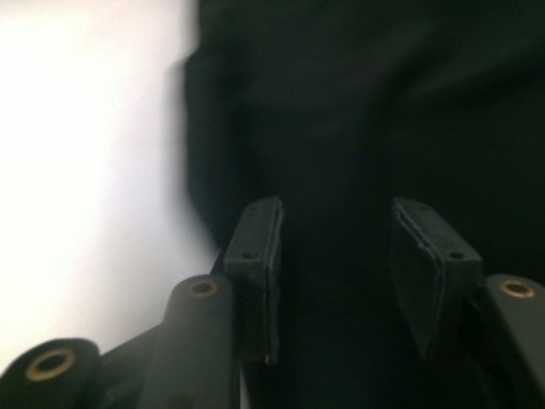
the spot at pixel (60, 169) depth: 187 mm.
camera-to-spot at pixel (74, 118) distance: 203 mm.
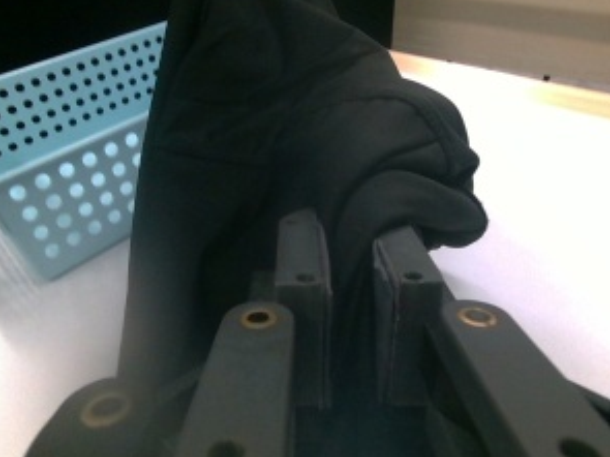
the spot at pixel (577, 375) depth: 214 mm.
camera-to-spot at pixel (145, 269) distance: 160 mm.
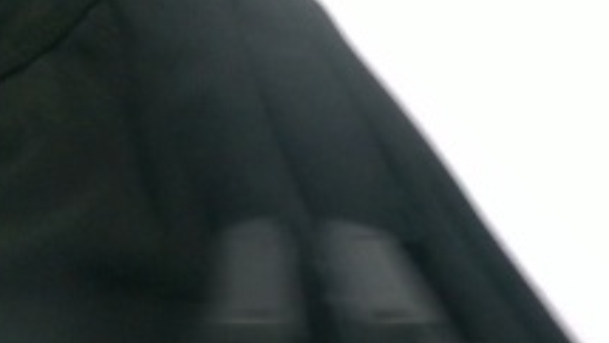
the spot at pixel (26, 58) depth: 192 mm.
camera-to-spot at pixel (482, 114) distance: 155 mm.
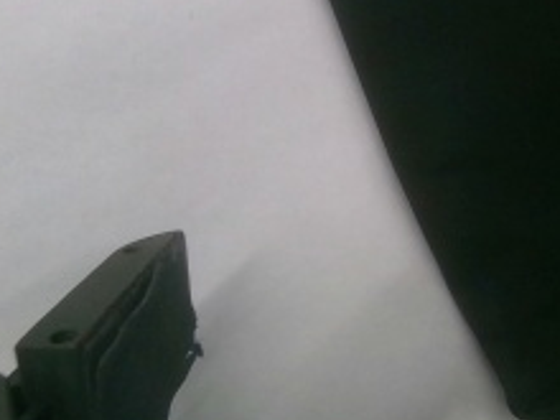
the spot at pixel (474, 98) depth: 125 mm.
camera-to-spot at pixel (220, 309) distance: 119 mm.
